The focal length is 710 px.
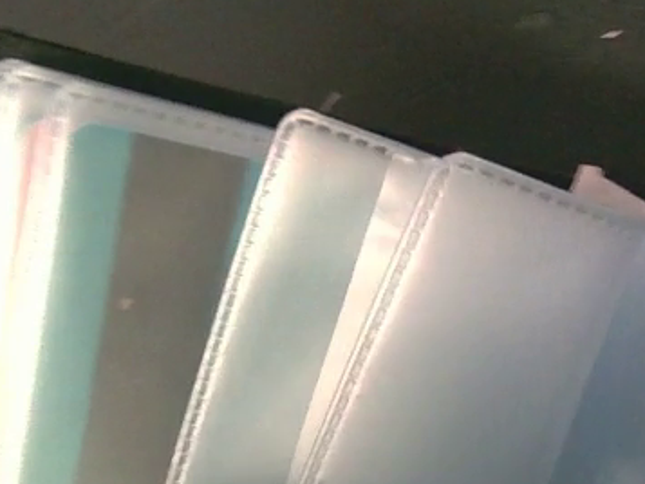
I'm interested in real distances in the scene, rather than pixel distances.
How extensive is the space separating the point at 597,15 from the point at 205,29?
0.08 m

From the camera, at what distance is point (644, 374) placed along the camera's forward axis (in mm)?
89

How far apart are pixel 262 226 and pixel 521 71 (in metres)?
0.05

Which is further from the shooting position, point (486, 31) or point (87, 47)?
point (87, 47)

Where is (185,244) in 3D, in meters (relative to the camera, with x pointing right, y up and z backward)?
(-0.016, -0.001, -0.087)

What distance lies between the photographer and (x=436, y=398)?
9.0 cm

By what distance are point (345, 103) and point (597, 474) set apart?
0.08 meters

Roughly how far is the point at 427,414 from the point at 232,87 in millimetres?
84

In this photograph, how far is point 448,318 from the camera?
8.9 cm

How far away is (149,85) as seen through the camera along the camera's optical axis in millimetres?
86

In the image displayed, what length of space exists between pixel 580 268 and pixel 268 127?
1.71 inches

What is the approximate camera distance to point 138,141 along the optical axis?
3.31 inches

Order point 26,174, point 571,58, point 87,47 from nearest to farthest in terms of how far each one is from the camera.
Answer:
1. point 26,174
2. point 571,58
3. point 87,47

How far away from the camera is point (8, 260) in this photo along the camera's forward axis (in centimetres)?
8.5

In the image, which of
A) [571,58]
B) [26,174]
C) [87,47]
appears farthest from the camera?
[87,47]

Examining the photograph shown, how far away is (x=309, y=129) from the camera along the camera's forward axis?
0.09 metres

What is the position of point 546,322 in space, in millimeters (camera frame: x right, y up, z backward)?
(29, -10, -90)

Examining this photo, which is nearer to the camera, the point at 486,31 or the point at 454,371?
the point at 454,371

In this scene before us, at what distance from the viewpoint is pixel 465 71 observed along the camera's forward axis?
118 millimetres

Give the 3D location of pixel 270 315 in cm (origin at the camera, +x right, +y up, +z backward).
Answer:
(-0.6, -0.9, -8.8)

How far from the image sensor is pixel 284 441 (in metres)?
0.09

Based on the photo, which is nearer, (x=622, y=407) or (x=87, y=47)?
(x=622, y=407)
